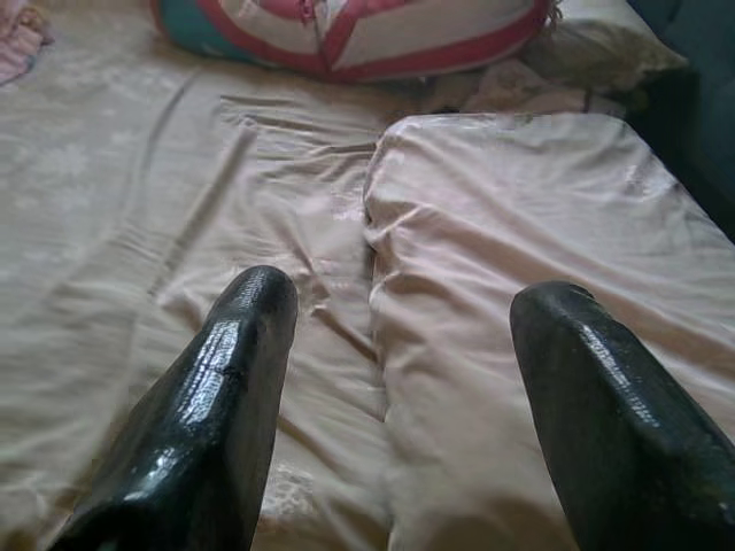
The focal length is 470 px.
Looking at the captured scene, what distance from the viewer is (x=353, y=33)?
85.7 centimetres

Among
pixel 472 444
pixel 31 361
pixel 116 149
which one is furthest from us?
pixel 116 149

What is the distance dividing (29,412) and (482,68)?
0.826 meters

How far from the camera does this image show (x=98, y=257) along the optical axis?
543mm

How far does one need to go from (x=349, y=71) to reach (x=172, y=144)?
1.239ft

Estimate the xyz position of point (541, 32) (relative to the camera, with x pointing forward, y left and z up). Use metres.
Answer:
(0.802, -0.300, 0.425)

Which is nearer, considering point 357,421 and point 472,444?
point 472,444

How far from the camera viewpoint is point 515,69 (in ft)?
2.713

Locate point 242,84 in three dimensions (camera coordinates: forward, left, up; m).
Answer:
(0.921, 0.254, 0.382)

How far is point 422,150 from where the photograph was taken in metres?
0.603

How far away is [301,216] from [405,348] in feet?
1.033

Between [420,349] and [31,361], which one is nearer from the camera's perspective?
[420,349]

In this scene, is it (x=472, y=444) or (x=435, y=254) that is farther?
(x=435, y=254)

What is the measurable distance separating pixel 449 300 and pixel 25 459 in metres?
0.367

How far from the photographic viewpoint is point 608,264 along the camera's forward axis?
433 millimetres

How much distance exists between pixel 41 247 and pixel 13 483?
0.300m

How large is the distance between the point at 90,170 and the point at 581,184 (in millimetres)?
680

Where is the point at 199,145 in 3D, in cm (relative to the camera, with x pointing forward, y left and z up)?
(75.6, 28.0, 21.4)

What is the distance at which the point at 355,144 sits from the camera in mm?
795

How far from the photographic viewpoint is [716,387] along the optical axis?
325mm

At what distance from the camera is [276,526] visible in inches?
13.75

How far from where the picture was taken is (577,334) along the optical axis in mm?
76

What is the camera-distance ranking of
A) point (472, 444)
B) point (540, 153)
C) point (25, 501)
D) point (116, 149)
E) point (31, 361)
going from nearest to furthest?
point (472, 444)
point (25, 501)
point (31, 361)
point (540, 153)
point (116, 149)
